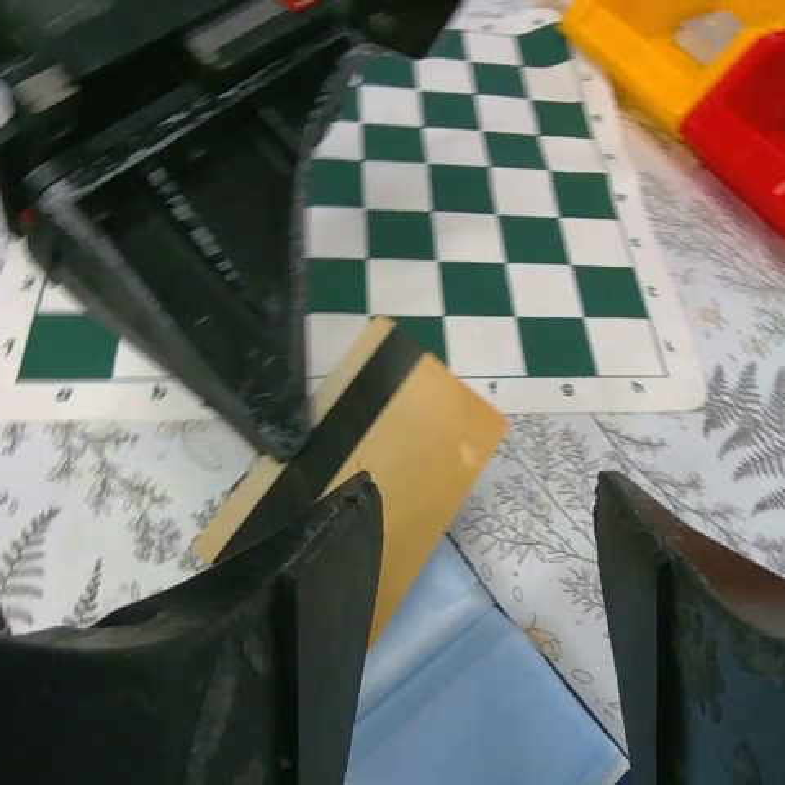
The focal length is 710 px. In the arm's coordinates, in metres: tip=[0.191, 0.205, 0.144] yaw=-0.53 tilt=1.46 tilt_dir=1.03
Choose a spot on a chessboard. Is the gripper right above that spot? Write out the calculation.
Chessboard: pixel (481, 241)
Going straight down, the gripper lands at: (428, 644)
Offset right in the image: about 0.019 m
Offset up in the image: about 0.220 m
Image right, in the arm's axes = (cos(yaw), sin(yaw)) = (cos(-0.53), sin(-0.53)) = (0.863, -0.506)
Image up, in the arm's axes = (-sin(yaw), cos(yaw)) = (0.506, 0.863)
Move = offset right * image right + offset up * image up = 0.019 * (0.863, -0.506) + 0.220 * (0.506, 0.863) = (0.128, 0.180) m
Target = tip + move = (0.191, 0.205) + (0.128, 0.180) = (0.319, 0.385) m
Distance to move = sqrt(0.128^2 + 0.180^2) = 0.221 m
Lined up (within 0.02 m)? 0.221 >= 0.02, so no
